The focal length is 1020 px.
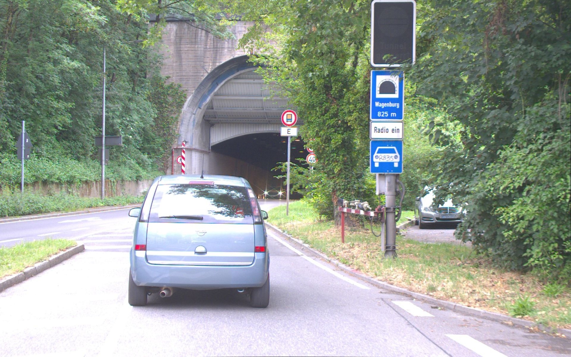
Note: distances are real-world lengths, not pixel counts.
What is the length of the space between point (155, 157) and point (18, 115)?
2359cm

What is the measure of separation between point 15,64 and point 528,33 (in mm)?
32638

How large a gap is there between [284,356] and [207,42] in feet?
214

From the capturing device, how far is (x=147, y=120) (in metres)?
59.4

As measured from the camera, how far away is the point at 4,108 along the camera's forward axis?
42.8m

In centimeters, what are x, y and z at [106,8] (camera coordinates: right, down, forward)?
(-889, -831, 5110)

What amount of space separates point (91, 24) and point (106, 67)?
5084 millimetres

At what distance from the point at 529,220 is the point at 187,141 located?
6056 centimetres

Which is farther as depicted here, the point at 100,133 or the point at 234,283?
the point at 100,133

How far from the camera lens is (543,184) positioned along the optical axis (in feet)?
44.6

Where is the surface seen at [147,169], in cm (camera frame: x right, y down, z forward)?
(-835, -32, 6235)

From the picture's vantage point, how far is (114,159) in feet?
172

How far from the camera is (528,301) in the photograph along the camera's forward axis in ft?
38.8

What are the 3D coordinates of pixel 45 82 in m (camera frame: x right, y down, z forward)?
(-10.97, -4.22, 46.87)

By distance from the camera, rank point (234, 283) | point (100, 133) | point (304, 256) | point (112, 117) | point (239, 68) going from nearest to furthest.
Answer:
point (234, 283) < point (304, 256) < point (112, 117) < point (100, 133) < point (239, 68)

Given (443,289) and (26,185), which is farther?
(26,185)

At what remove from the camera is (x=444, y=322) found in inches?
461

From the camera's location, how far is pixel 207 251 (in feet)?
36.7

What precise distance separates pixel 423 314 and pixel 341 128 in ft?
42.0

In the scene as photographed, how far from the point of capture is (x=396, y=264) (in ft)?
55.4

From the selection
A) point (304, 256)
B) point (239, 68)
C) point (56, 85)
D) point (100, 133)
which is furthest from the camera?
point (239, 68)

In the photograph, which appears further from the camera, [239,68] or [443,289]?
[239,68]

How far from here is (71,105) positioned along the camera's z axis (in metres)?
46.4
